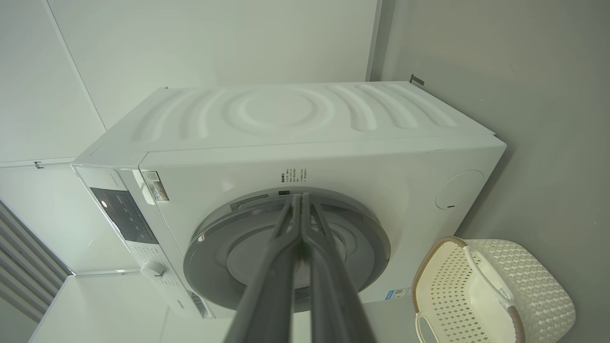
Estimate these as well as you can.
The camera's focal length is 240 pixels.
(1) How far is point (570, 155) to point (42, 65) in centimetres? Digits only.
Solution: 125.0
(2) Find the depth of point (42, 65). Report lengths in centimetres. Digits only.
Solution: 68.4
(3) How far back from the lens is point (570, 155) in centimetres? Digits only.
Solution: 28.0
